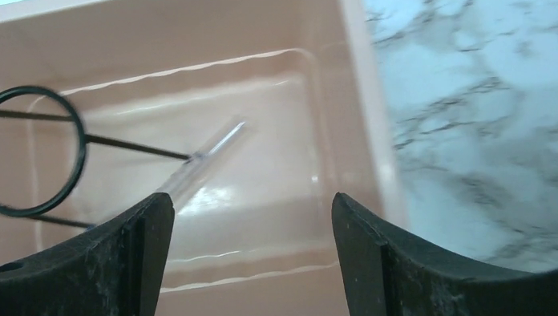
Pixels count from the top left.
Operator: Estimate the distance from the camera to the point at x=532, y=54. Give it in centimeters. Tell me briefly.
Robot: About 32.7 cm.
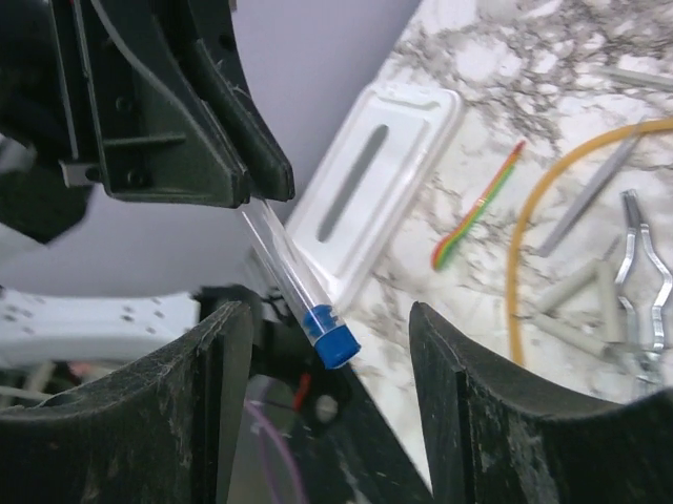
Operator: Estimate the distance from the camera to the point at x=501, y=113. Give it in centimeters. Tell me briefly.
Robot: About 45.0 cm.
